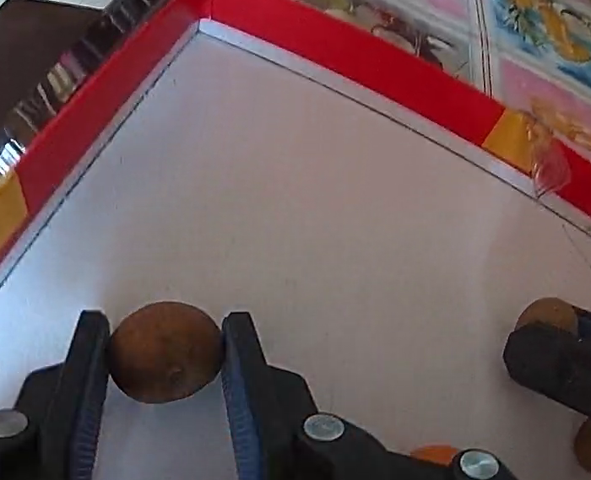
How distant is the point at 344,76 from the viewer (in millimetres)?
184

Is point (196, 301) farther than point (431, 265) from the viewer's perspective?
No

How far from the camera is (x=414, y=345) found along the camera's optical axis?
0.145 meters

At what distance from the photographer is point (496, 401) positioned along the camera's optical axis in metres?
0.145

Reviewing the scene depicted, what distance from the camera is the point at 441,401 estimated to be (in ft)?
0.457

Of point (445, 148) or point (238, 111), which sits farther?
point (445, 148)

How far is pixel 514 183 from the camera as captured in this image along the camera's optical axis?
19.7cm

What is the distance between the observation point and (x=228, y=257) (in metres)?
0.140

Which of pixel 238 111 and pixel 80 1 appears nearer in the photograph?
pixel 238 111

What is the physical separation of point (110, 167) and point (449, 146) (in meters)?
0.125

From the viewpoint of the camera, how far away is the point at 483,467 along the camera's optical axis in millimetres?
75

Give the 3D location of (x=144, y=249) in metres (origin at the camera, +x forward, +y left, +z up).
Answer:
(0.133, 0.039, -0.003)

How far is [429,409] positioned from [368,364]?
23 mm

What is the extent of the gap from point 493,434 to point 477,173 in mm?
97

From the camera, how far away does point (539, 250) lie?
0.606 feet

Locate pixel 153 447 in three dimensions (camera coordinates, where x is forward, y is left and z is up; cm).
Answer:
(10.9, 3.0, -4.8)

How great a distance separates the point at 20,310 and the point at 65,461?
0.194 feet

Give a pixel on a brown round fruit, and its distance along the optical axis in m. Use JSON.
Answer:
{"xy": [165, 353], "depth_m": 0.103}
